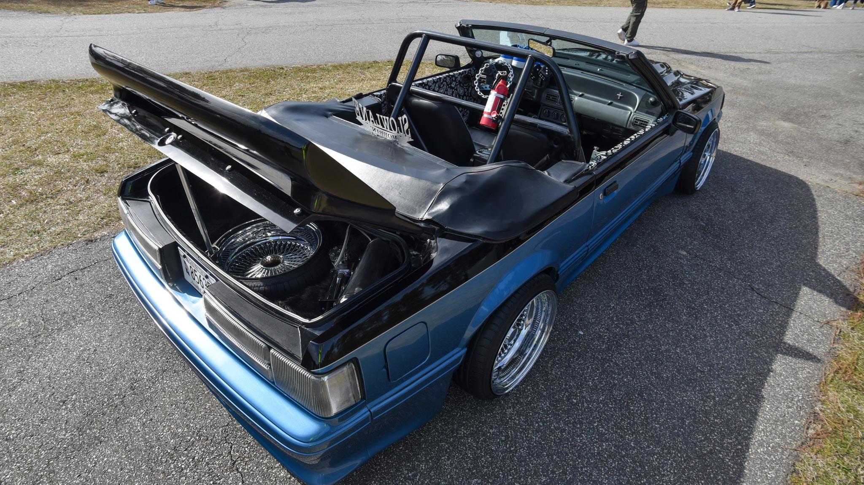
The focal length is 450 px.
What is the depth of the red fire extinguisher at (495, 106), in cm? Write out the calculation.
Opposite edges: (504, 78), (487, 128)
Real size ≈ 30.3 cm
Apparent size = √((504 − 487)² + (128 − 78)²) = 53 px
Distance = focal length × real size / apparent size = 450 × 30.3 / 53 = 257.3 cm
